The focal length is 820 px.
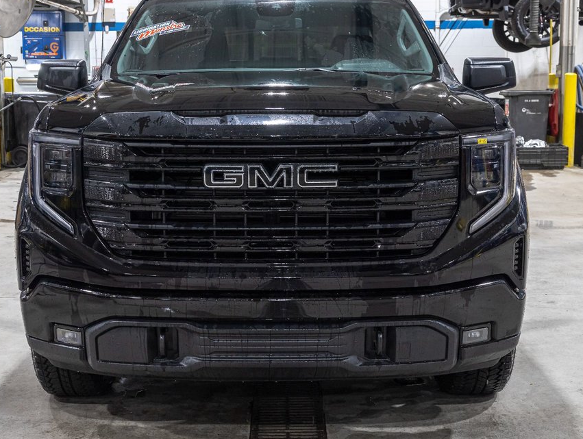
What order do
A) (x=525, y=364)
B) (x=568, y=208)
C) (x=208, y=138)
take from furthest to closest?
(x=568, y=208) → (x=525, y=364) → (x=208, y=138)

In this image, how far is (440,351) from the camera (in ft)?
8.20

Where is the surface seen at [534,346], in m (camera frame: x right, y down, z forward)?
(1.09, 0.57, 3.71)

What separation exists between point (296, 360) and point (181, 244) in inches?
19.2

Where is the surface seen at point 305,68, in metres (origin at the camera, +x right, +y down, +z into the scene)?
(0.06, -0.61, 3.33)

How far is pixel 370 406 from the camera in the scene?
118 inches

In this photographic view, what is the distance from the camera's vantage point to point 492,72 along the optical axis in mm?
3488

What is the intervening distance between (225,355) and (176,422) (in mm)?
554

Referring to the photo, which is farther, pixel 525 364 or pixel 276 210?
pixel 525 364

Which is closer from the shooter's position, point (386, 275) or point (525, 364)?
point (386, 275)

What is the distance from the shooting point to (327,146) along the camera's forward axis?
2.42 metres

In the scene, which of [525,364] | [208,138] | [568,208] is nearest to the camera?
[208,138]

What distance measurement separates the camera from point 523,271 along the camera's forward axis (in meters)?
2.60

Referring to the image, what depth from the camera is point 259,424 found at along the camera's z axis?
9.22 ft

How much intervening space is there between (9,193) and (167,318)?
22.9 ft

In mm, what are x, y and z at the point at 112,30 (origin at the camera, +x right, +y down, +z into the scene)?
(-3998, -4212, 18235)

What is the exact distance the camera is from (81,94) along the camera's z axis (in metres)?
2.91

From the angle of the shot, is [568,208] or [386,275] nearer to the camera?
[386,275]

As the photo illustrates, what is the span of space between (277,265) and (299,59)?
50.1 inches

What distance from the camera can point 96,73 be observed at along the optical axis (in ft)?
11.5

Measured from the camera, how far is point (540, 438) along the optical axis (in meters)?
2.73

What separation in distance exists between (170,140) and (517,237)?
1.10 metres

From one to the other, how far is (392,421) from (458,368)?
400mm
